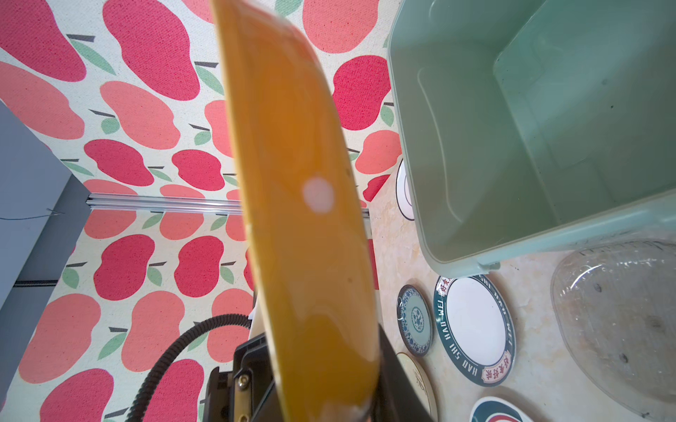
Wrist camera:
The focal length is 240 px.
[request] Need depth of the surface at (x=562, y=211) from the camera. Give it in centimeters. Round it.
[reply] About 30cm
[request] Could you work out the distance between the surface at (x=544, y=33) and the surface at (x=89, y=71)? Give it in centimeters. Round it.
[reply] About 80cm
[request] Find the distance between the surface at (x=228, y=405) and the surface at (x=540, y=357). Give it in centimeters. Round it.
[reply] About 39cm
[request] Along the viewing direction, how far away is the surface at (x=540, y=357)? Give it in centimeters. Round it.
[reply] About 32cm
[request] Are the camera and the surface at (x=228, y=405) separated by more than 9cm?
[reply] Yes
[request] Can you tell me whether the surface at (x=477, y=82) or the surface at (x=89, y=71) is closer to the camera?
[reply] The surface at (x=477, y=82)
